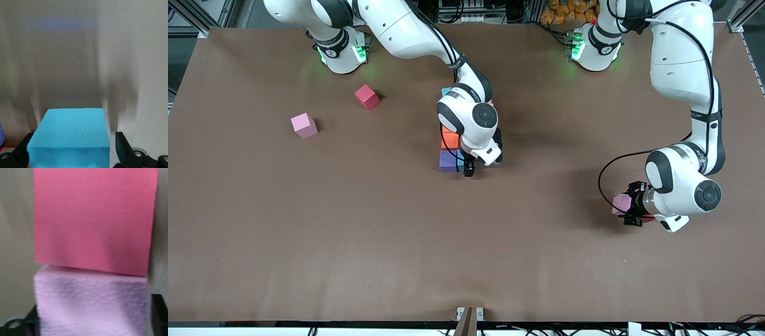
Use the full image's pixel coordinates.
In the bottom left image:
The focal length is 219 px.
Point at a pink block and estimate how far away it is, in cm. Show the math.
Location: (93, 315)
Edges: (37, 312), (148, 312)
Size in pixels = 148 - 37 = 111 px
Real size: about 6.1 cm
Depth = focal length * real size / size in pixels = 219 * 6.1 / 111 = 12.0 cm
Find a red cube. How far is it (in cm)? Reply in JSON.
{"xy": [95, 213], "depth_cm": 10.4}
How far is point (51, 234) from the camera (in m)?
0.110
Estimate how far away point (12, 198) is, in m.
0.173
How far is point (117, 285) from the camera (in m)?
0.109
